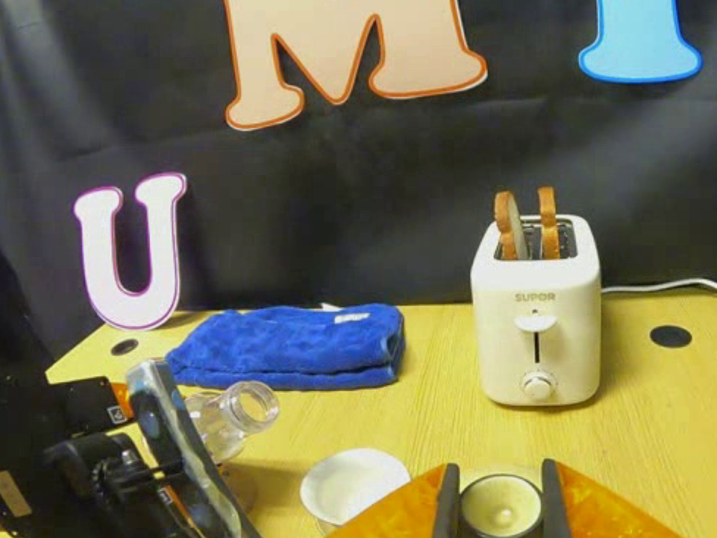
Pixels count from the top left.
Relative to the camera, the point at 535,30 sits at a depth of 0.508 m.
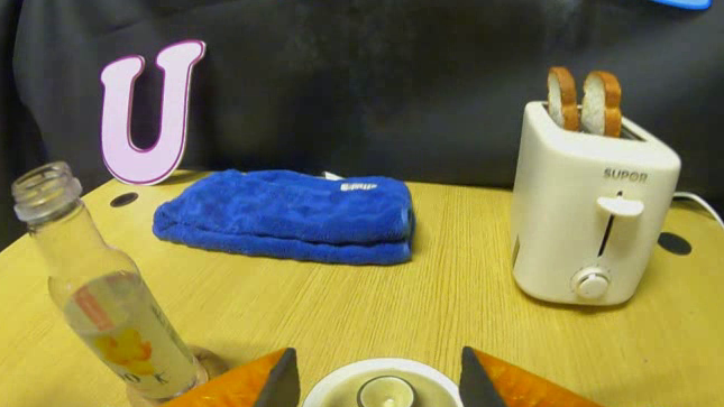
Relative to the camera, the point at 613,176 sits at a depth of 0.212 m.
